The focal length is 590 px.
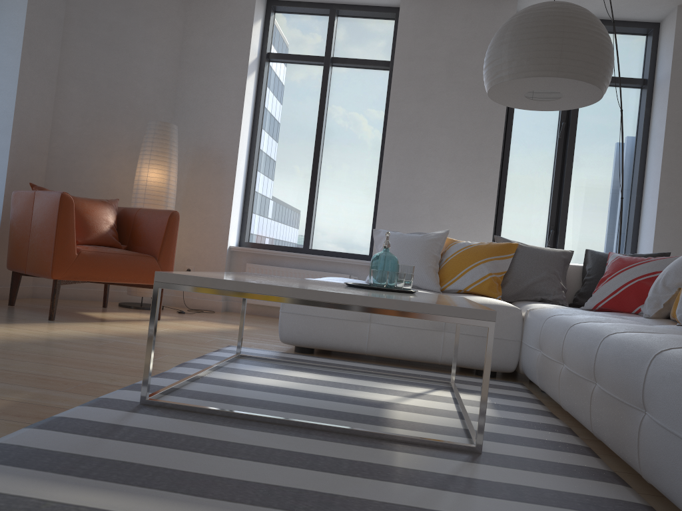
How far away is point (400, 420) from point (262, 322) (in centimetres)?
288

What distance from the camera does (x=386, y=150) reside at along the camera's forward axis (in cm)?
516

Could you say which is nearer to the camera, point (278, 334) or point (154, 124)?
point (278, 334)

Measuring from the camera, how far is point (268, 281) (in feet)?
7.03

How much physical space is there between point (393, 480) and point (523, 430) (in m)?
0.84

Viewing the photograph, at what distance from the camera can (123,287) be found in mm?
5199

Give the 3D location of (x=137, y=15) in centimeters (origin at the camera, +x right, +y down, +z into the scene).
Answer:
(-177, -209, 514)

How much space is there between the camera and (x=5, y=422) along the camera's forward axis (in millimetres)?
1624

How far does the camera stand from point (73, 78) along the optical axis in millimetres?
4851

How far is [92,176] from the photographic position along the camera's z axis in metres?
4.98

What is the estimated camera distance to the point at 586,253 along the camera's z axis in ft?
13.5

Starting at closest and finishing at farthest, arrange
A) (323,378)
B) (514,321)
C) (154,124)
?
(323,378) → (514,321) → (154,124)

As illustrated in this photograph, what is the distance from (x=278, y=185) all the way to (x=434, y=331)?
2942 mm

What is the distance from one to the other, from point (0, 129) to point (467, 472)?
13.9 ft

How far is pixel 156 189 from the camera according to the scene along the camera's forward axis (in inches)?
189

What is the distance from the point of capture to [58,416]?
170 centimetres

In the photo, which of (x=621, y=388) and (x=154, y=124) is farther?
(x=154, y=124)

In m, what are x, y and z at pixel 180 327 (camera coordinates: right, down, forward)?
(-1.07, 0.48, 3.95)

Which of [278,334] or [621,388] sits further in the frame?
[278,334]

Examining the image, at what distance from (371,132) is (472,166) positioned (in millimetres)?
1096

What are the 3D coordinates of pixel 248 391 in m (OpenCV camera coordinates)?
(-0.35, 0.52, 2.26)

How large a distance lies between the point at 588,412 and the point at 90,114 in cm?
450

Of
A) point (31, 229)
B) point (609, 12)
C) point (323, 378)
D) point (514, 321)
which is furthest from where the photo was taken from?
point (609, 12)
